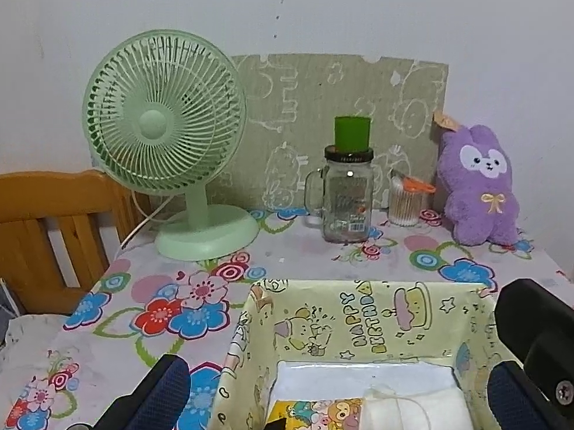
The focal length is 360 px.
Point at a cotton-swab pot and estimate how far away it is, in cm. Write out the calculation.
Pixel: (406, 201)
Opposite edges: (389, 195), (425, 209)
Size in the image = sqrt((425 - 389)^2 + (209 - 195)^2) = 39 px
True size ≈ 6.6 cm
Depth = focal length * true size / size in the image = 360 * 6.6 / 39 = 60.9 cm
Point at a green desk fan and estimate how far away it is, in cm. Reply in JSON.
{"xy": [170, 140], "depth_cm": 36.9}
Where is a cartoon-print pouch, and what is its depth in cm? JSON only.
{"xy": [316, 423], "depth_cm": 22.7}
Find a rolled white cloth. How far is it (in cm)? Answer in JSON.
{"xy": [421, 420], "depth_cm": 23.3}
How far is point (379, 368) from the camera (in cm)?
31.3
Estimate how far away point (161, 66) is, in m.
0.327
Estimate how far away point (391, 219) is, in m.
0.622
